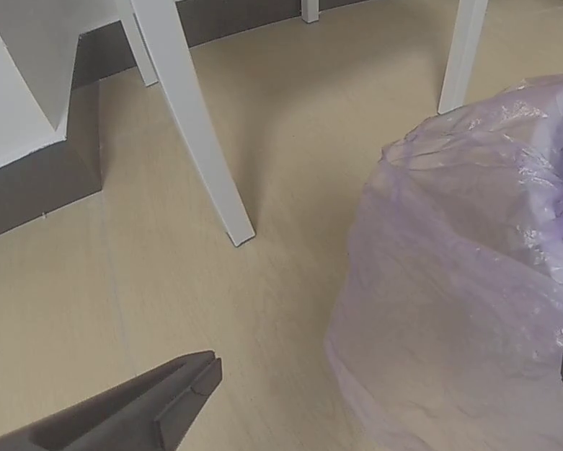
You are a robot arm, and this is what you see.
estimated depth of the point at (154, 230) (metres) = 0.442
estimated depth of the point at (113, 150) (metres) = 0.530
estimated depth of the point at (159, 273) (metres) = 0.411
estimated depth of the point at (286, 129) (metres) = 0.503
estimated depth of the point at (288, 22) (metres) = 0.675
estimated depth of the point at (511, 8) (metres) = 0.651
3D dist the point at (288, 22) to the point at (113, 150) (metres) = 0.409
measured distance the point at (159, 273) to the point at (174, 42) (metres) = 0.257
